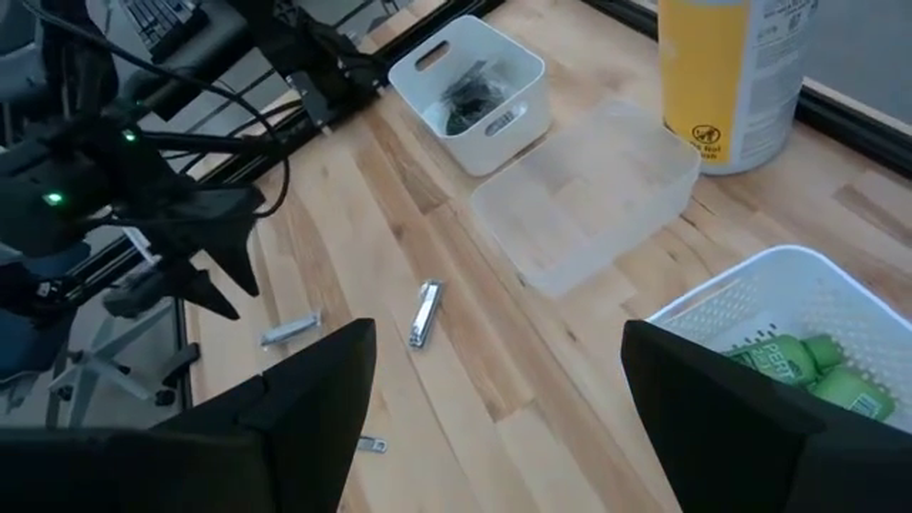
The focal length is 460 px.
Is the white basket @ (515, 123)'s width under 30 cm? yes
What is the depth value of the bottle @ (844, 389)? approx. 30.5 cm
Find the depth of the yellow cylinder @ (733, 42). approx. 32.4 cm
What's the distance from my viewpoint to the white basket @ (515, 123)? approx. 51.9 cm
